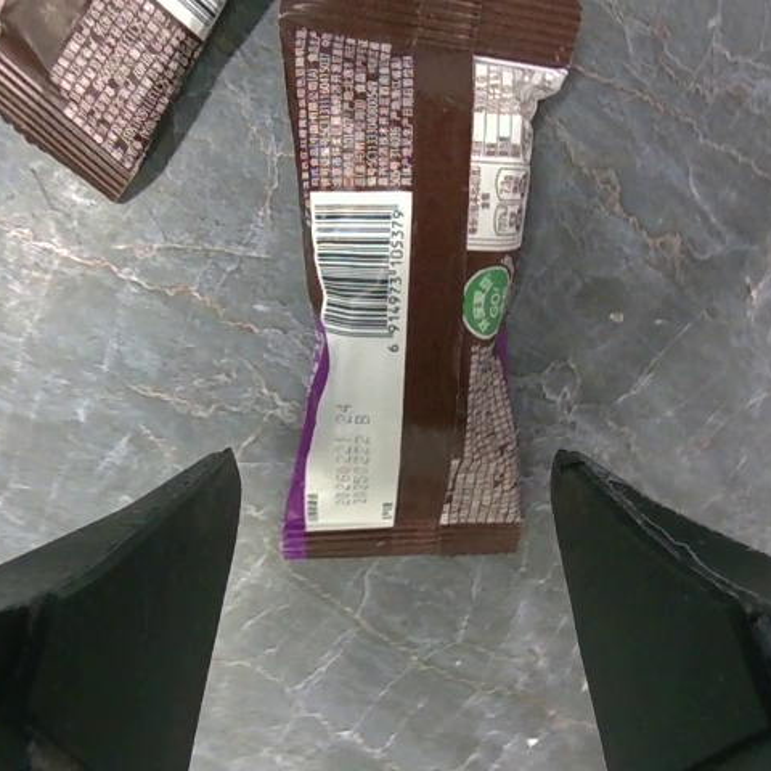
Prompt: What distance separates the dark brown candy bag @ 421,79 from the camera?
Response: around 14.2cm

